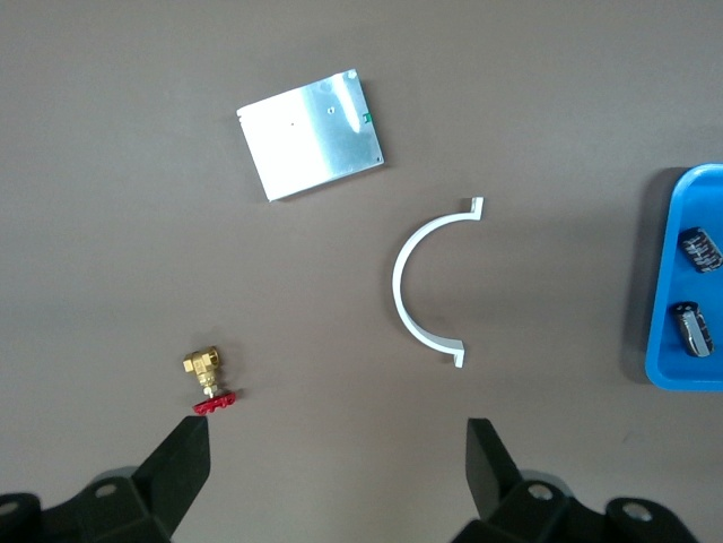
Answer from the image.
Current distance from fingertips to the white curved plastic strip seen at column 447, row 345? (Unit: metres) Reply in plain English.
The distance separating the white curved plastic strip seen at column 447, row 345 from the fingertips is 0.372 metres.
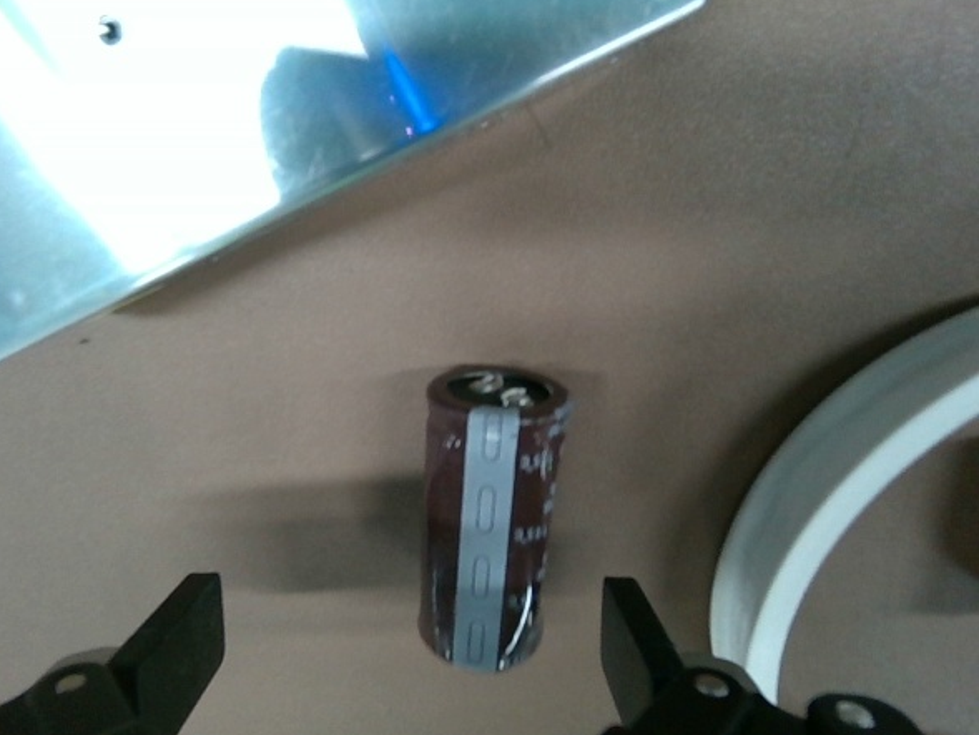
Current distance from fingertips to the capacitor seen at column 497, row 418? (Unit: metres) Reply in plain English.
The distance separating the capacitor seen at column 497, row 418 from the fingertips is 0.070 metres.
